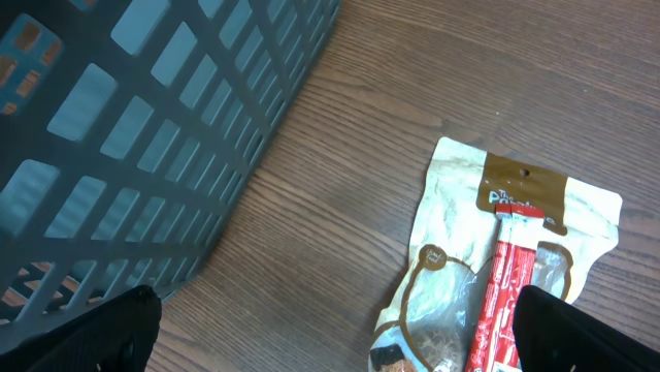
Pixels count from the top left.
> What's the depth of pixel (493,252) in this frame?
265 mm.
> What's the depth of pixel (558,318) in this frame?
74 mm.
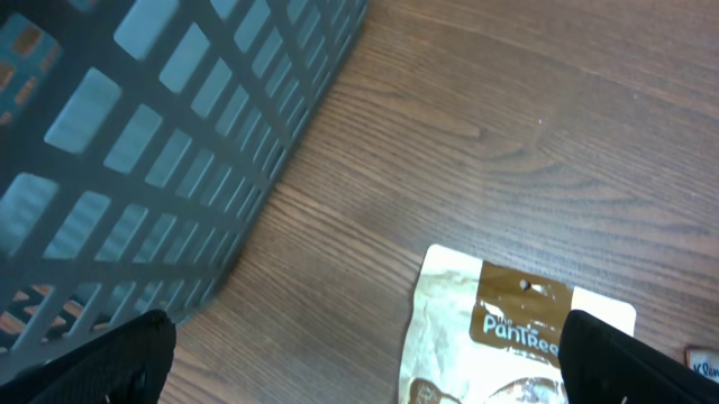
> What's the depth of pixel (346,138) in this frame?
325 mm.
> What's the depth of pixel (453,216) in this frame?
300 mm.
